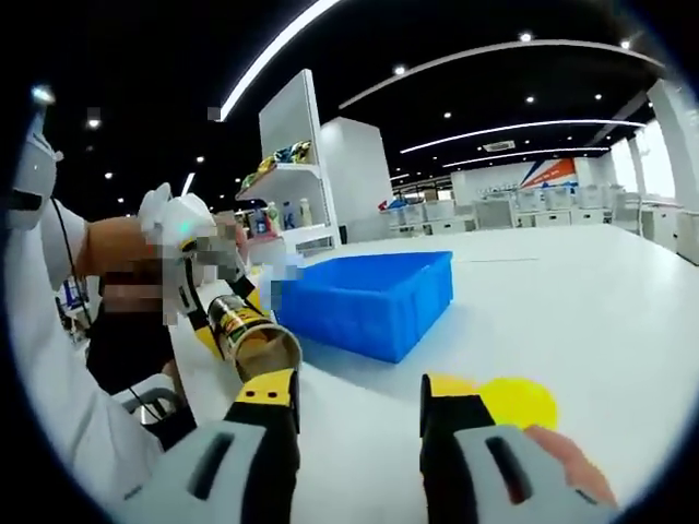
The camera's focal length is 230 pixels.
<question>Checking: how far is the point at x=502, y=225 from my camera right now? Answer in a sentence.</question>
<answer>I'd say 77.2 inches.</answer>
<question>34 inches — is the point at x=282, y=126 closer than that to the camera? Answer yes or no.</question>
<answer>no</answer>
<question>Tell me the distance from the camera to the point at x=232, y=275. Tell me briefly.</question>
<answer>Maybe 9.7 inches.</answer>
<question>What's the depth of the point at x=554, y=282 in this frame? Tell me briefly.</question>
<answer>Roughly 10.5 inches.</answer>
